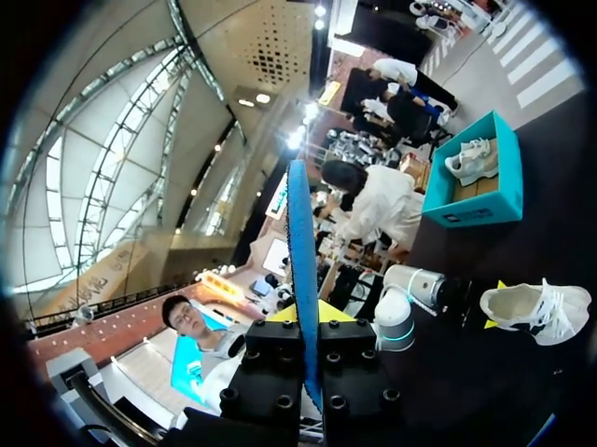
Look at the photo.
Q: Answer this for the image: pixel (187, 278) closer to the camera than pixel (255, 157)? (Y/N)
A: Y.
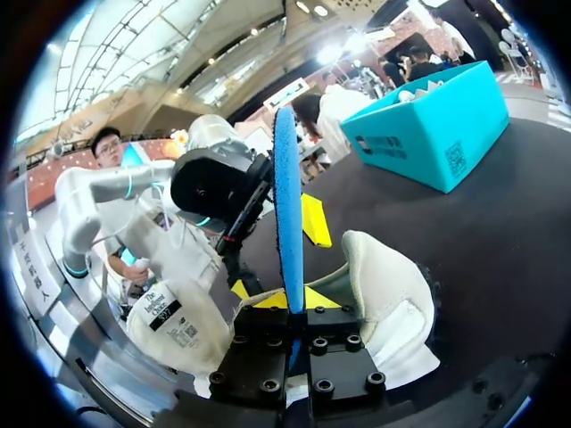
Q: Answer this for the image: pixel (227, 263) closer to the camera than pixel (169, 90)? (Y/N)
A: Y.
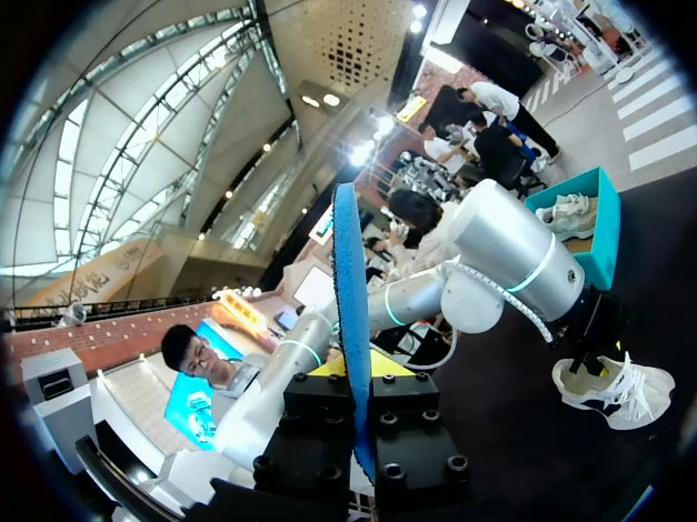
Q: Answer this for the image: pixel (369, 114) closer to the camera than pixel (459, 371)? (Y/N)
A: N.
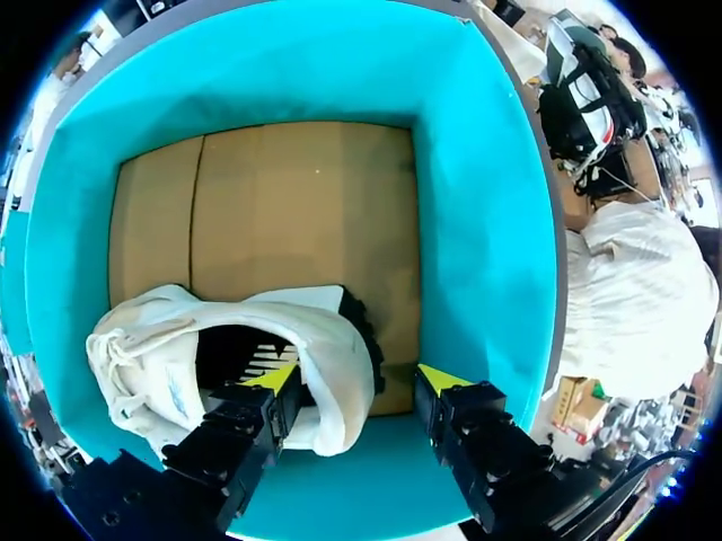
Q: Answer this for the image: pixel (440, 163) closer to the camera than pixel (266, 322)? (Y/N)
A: N.
